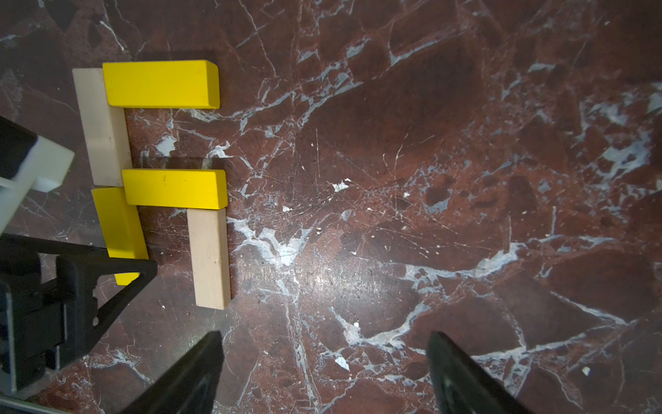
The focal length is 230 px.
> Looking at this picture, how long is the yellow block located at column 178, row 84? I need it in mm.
94
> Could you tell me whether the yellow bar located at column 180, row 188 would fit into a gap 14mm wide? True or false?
False
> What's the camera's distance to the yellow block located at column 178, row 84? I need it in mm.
177
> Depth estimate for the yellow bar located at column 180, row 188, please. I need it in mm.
196
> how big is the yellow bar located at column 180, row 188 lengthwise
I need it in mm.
93
